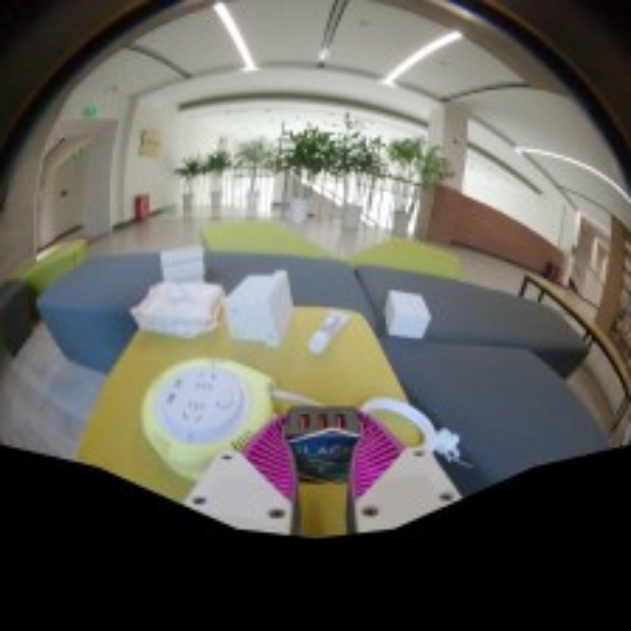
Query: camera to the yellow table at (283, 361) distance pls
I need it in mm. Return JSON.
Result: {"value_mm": 322}
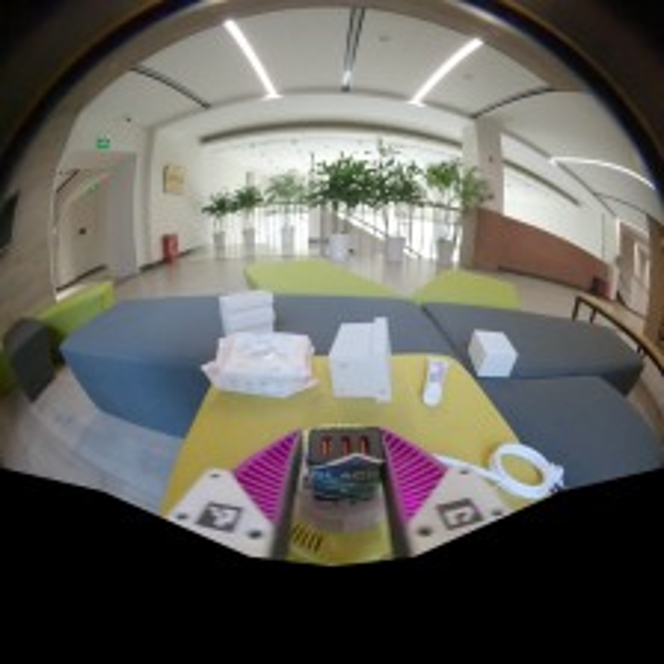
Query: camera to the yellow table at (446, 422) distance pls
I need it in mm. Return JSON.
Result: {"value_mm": 288}
